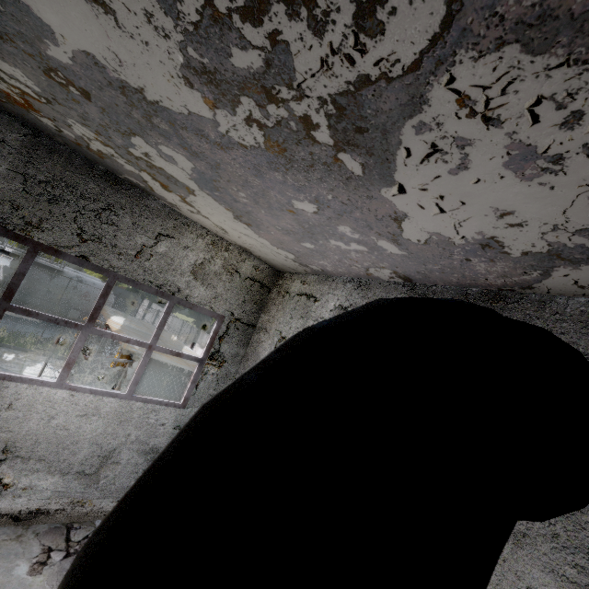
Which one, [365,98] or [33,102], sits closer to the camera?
[365,98]

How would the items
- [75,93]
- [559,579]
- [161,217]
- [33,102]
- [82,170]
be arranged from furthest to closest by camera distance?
[161,217], [82,170], [33,102], [75,93], [559,579]

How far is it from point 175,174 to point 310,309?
3960mm

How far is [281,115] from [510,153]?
71.5 inches

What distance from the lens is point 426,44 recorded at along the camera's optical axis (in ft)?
5.40

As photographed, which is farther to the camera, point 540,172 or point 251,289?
point 251,289

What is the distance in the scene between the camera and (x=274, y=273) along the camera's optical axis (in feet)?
28.0

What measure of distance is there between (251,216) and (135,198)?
9.19 ft

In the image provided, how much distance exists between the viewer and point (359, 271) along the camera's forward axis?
19.2 ft

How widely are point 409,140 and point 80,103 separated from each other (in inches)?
160

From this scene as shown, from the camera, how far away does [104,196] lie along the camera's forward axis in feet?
19.2

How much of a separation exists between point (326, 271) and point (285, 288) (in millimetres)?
1608

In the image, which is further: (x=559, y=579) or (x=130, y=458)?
(x=130, y=458)

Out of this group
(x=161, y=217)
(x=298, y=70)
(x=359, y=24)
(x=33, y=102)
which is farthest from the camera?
(x=161, y=217)

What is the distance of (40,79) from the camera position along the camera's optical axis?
3.55 metres

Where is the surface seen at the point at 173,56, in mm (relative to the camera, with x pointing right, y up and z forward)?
(-995, 1956, 2422)

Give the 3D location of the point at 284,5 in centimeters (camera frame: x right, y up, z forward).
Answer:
(-6, 170, 173)

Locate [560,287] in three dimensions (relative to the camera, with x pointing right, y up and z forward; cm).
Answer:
(321, 8, 356)

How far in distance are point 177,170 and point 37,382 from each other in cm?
480

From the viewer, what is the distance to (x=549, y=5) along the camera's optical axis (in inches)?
51.8

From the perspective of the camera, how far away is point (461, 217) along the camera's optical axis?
3.00 metres

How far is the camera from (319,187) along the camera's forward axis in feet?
11.4

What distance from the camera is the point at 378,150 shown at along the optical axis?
2549 mm
